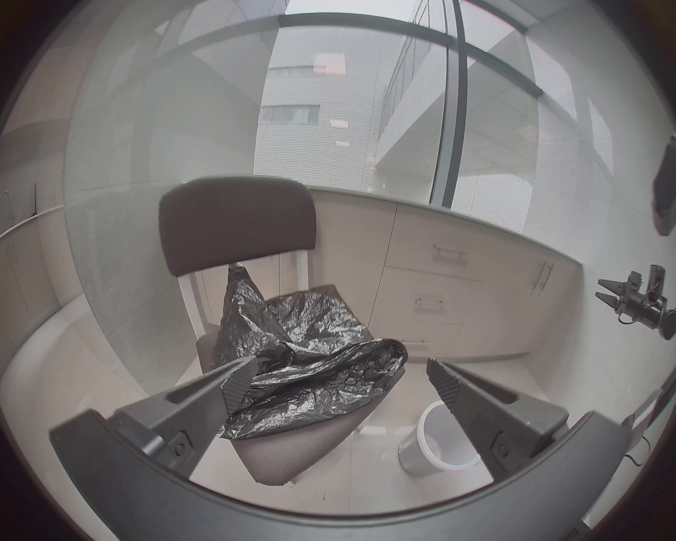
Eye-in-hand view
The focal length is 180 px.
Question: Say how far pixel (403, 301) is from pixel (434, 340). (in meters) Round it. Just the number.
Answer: 0.30

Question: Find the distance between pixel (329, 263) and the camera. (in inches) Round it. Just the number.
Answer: 25

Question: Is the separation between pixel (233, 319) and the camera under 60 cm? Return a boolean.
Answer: true

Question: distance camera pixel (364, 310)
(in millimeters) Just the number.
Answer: 712

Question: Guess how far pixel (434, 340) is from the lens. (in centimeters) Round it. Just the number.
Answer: 76

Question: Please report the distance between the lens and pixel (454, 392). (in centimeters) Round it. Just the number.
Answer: 6

